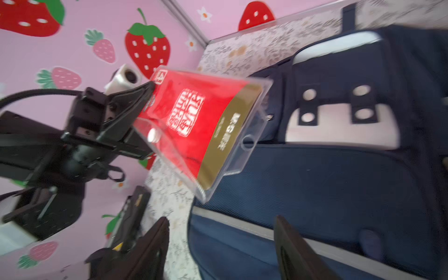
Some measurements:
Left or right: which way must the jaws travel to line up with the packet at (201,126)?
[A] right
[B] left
B
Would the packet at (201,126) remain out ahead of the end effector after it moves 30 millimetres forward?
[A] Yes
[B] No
A
